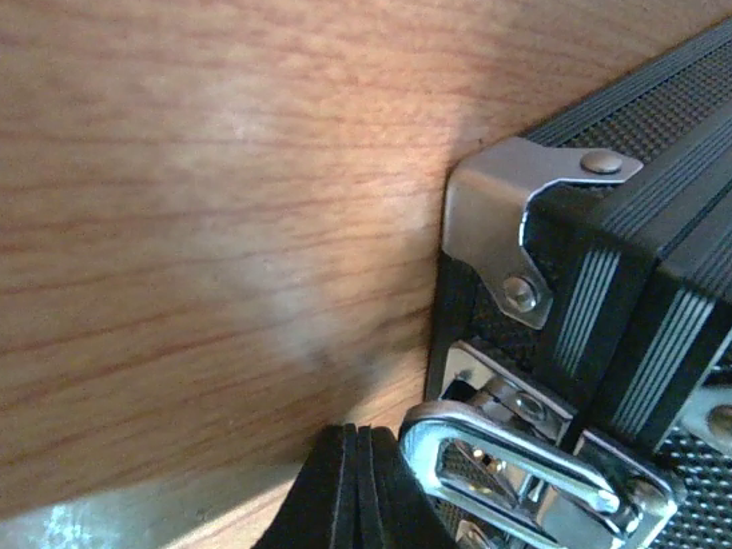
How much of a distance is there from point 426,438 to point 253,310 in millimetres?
38

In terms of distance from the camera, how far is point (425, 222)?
0.084 meters

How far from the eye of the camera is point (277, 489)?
0.091 metres

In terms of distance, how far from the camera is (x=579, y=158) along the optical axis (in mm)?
79

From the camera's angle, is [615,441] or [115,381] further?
[615,441]

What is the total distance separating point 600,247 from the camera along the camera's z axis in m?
0.067

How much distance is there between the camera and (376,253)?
0.078m

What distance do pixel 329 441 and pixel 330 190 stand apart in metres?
0.042

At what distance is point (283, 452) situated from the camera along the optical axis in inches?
3.40

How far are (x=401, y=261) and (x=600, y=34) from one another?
5.8 centimetres

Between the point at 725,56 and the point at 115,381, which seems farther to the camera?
the point at 725,56

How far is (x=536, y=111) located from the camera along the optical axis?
0.093 metres

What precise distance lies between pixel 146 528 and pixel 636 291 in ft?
0.235

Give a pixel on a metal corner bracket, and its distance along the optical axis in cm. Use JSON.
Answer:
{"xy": [506, 213], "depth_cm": 7.5}

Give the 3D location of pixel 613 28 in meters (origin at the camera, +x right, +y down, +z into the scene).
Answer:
(0.047, -0.047, 0.099)

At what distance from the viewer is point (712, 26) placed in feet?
0.464

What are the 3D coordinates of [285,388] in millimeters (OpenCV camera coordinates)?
(-12, 17, 78)

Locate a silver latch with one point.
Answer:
(533, 481)

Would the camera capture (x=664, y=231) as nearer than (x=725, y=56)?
Yes
